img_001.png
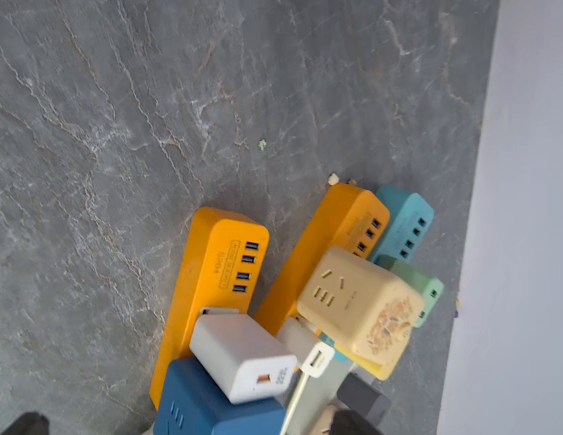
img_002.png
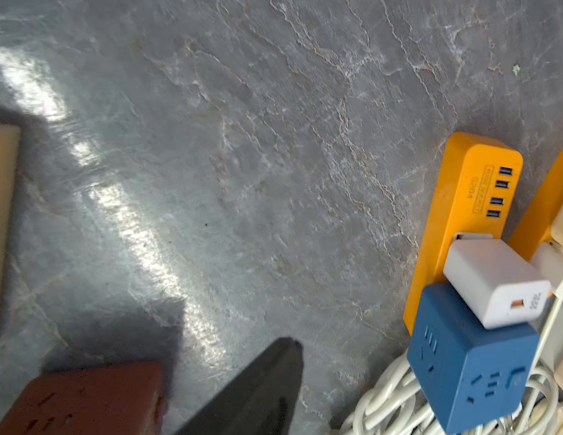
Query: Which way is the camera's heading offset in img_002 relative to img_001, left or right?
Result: left
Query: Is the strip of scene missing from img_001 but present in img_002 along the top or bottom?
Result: bottom
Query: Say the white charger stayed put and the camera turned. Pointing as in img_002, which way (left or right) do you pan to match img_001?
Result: right
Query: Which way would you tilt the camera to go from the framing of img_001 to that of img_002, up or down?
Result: down
